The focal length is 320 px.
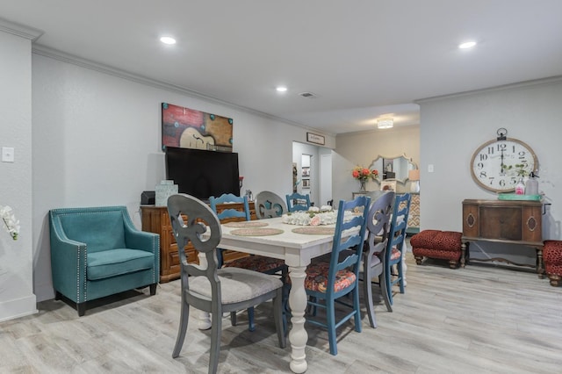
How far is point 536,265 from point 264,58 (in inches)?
159

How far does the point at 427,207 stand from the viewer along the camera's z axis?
489cm

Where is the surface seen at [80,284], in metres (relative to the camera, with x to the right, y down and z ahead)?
(-1.67, 0.82, 2.65)

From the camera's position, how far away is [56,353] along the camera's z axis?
2057 mm

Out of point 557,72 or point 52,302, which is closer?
point 52,302

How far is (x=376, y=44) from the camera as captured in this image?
115 inches

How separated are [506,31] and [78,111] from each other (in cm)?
404

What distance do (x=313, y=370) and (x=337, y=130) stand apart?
6305mm

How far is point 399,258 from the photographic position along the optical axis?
3.06 m

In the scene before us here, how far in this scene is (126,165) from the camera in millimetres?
3654

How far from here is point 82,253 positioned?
2.67 metres

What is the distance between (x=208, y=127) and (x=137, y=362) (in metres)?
3.27

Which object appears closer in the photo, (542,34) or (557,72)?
(542,34)

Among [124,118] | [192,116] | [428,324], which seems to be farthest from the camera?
[192,116]

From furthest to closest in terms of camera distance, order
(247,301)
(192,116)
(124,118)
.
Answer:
(192,116)
(124,118)
(247,301)

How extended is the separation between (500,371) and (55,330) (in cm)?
300

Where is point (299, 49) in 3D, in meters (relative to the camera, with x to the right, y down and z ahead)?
(0.17, -1.32, 3.07)

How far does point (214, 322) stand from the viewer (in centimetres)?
170

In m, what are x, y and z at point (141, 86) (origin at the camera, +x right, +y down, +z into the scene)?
(-1.67, -1.21, 3.83)

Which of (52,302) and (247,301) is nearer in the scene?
(247,301)

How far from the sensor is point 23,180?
2.70 meters

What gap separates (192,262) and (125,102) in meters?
2.03

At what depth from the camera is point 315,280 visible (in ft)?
6.81
